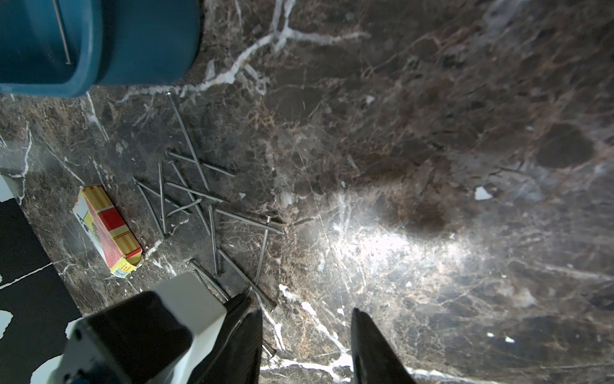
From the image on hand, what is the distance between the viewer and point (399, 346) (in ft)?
0.48

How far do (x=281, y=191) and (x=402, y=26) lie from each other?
0.11 metres

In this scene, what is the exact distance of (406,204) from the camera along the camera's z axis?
11.8 cm

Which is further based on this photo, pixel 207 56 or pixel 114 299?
pixel 114 299

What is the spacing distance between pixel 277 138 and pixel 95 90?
0.21 m

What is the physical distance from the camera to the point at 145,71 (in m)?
0.12

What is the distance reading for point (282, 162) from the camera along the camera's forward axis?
144 mm

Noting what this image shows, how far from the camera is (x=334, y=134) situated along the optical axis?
12.3cm

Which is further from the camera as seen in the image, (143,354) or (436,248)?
(436,248)

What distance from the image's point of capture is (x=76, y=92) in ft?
0.35

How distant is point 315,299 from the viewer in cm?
16.8

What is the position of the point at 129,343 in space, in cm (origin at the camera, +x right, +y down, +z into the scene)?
(-6.2, 4.8, 7.6)

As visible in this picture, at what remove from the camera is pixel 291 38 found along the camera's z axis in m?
0.12

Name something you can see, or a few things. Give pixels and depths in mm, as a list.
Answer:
- nails (192,191): 188 mm
- red-and-yellow carton (106,229): 256 mm

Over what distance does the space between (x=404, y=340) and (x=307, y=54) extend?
0.18 meters

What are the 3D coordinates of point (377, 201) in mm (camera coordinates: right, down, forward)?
(43, 2, 124)

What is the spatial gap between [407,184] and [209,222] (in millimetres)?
167
